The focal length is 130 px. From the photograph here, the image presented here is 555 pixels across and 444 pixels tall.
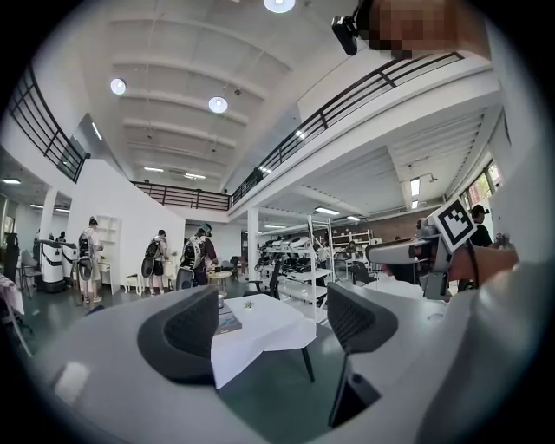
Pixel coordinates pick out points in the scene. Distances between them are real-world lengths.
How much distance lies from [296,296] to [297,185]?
2.077m

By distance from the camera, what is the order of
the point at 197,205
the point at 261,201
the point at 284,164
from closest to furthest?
1. the point at 284,164
2. the point at 261,201
3. the point at 197,205

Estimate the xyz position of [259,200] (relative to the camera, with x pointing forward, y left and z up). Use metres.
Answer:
(3.302, 0.452, 0.526)

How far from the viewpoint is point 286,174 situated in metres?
2.461

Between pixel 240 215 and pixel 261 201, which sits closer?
pixel 261 201

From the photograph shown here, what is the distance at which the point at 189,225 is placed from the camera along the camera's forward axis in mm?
5400

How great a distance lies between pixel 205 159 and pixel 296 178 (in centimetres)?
668.3

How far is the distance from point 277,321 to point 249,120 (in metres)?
6.431

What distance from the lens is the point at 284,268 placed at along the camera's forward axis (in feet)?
8.313

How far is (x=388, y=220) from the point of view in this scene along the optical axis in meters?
5.127

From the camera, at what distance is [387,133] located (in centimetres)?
108.8

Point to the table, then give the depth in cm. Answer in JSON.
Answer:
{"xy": [269, 327], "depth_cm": 68.3}

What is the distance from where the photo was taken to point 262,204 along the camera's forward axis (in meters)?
3.482

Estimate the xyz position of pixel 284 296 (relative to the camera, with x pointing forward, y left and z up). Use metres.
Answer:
(3.374, -0.186, -2.104)

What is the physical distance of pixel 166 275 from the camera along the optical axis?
261.3cm

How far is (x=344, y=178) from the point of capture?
8.909ft

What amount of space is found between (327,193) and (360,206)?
2.356m

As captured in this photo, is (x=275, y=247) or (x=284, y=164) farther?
(x=275, y=247)
